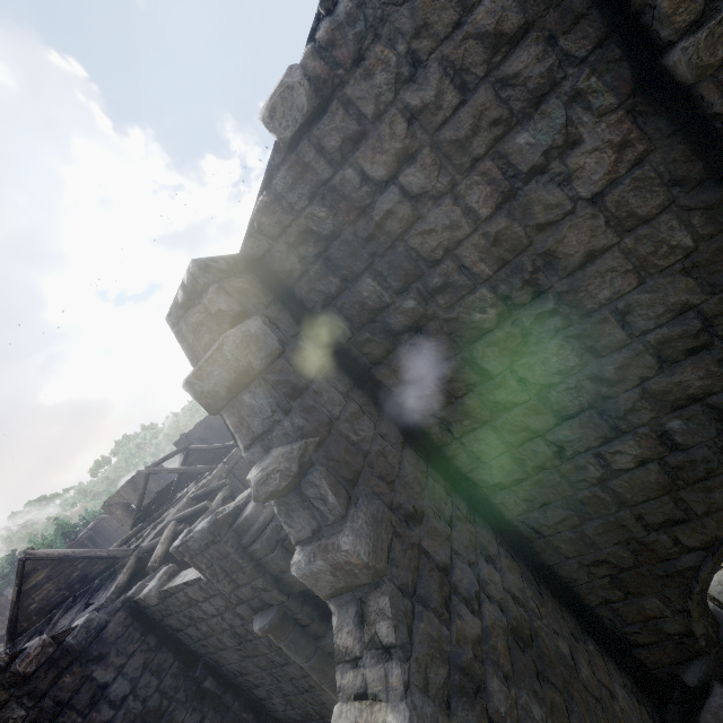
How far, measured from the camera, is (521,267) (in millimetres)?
3682

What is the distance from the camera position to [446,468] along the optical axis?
4.90 metres

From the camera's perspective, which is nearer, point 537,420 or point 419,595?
point 419,595

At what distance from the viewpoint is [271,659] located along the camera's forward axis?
8.30 meters

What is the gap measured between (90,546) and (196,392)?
227 ft

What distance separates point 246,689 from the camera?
931 centimetres

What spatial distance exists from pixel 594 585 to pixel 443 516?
9.06 feet

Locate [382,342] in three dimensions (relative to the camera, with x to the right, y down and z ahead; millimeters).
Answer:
(255, -227, 4406)

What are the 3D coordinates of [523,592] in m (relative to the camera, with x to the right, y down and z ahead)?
(2.04, 2.90, 4.54)

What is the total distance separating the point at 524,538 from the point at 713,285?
12.2 feet

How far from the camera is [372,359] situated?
4.53m

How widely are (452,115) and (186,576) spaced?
32.5ft

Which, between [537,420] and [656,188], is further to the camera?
[537,420]

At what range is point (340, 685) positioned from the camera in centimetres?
294

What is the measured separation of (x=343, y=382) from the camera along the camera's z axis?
441 cm

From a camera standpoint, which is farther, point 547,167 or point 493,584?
point 493,584

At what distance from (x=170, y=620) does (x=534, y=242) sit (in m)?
11.3

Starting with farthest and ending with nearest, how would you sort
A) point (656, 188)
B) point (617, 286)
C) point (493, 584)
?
point (493, 584) > point (617, 286) > point (656, 188)

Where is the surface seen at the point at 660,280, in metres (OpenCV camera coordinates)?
(2.83, -0.76, 3.42)

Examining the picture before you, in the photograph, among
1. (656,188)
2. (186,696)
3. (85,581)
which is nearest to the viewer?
(656,188)

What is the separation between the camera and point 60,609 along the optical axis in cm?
1705

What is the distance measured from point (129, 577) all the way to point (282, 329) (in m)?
18.0

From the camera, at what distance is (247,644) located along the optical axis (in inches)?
328
